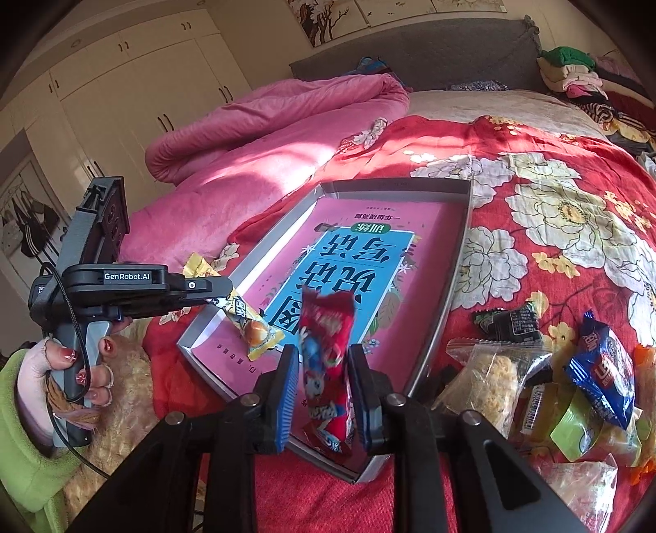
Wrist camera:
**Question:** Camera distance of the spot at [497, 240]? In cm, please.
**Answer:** 20.2

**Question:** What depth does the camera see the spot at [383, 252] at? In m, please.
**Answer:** 0.249

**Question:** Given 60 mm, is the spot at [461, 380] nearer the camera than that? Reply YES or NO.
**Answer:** NO.

